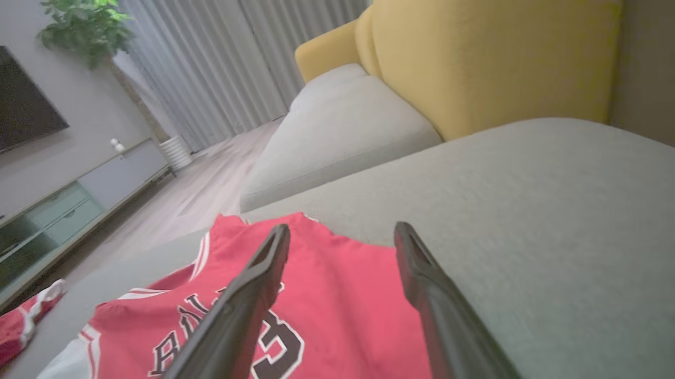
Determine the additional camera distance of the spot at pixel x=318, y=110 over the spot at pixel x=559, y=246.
About 85.2 cm
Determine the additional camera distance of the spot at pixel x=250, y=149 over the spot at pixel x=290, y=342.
About 251.4 cm
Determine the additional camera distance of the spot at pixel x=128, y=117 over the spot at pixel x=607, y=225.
About 276.4 cm
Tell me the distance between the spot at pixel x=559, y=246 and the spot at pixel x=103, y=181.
About 291.2 cm
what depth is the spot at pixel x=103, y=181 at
About 213.6 cm
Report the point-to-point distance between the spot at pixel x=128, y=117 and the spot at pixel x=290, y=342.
About 385.9 cm
